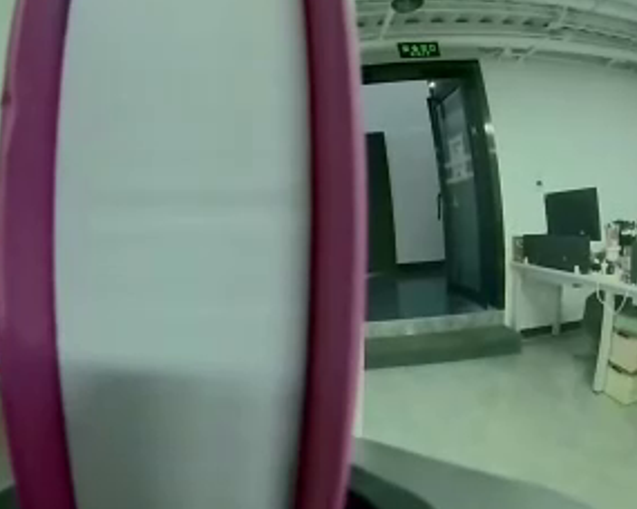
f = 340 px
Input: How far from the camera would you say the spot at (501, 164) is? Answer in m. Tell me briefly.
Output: Seen from the camera, the spot at (501, 164) lies at a depth of 3.125 m.
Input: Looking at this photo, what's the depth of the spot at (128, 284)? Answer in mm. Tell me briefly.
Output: The estimated depth of the spot at (128, 284) from the camera is 47 mm.
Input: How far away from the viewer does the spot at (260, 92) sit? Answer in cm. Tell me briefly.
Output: The spot at (260, 92) appears at a camera distance of 5.2 cm.
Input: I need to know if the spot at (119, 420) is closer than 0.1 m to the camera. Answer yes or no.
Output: yes
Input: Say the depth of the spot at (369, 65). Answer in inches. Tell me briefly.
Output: Along the camera's viewing axis, the spot at (369, 65) is 123.5 in out.
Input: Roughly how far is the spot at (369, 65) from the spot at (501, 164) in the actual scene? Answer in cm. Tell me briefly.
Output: Between the spot at (369, 65) and the spot at (501, 164), the distance is 151.4 cm.
